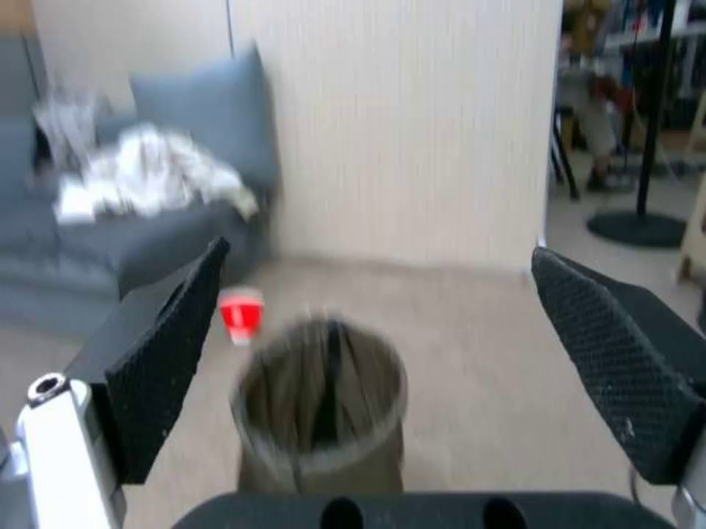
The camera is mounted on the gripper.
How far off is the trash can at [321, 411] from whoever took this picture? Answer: 64.3 cm
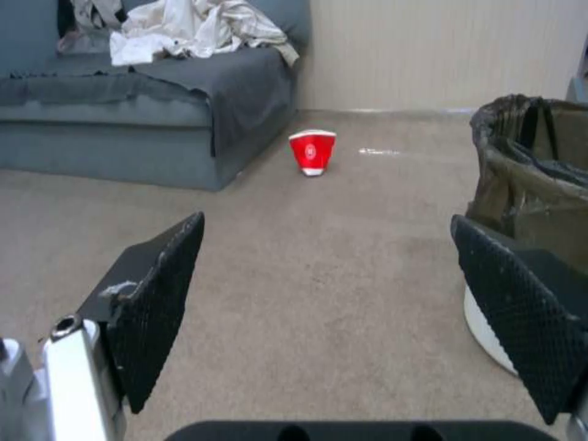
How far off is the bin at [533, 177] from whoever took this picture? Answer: 34.0 cm
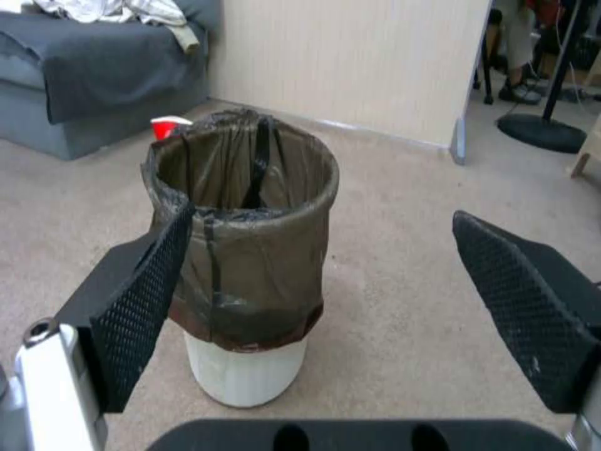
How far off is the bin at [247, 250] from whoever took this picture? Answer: 28.7 cm
